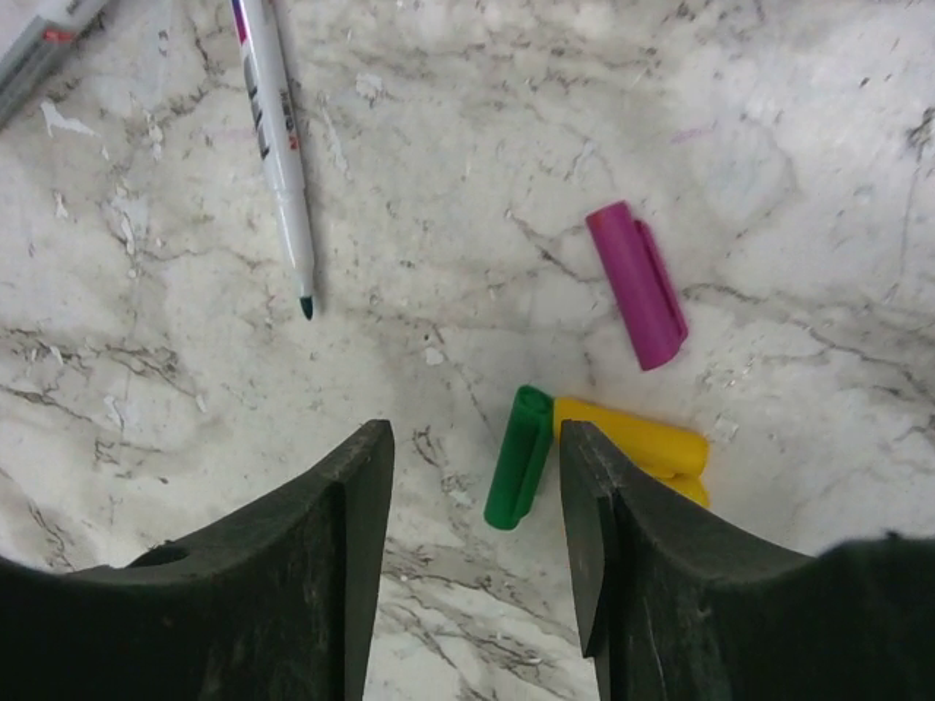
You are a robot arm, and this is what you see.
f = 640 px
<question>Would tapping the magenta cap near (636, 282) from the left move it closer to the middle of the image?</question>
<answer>No</answer>
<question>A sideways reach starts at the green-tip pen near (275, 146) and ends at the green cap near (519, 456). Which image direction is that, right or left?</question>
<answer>Right</answer>
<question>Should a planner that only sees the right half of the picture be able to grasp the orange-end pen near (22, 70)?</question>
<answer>No</answer>
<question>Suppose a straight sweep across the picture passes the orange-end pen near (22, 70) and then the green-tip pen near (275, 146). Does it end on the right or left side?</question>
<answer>Right</answer>
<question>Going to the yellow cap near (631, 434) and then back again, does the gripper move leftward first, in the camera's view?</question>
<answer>No</answer>
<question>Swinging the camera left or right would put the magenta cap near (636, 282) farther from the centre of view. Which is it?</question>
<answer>Left</answer>
